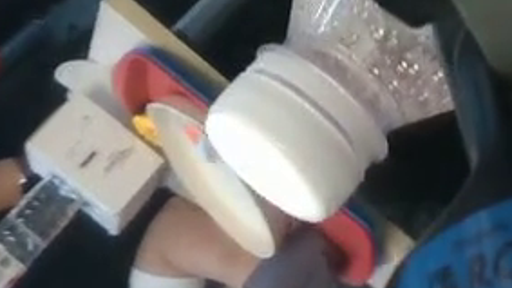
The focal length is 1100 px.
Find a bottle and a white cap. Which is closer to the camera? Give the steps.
Bottle: pixel (22, 234), depth: about 130.8 cm
White cap: pixel (288, 125), depth: about 20.6 cm
Depths: 20.6 < 130.8
Closer to the camera: white cap
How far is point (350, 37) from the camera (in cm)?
21.5
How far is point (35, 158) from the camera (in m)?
1.332
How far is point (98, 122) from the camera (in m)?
1.368
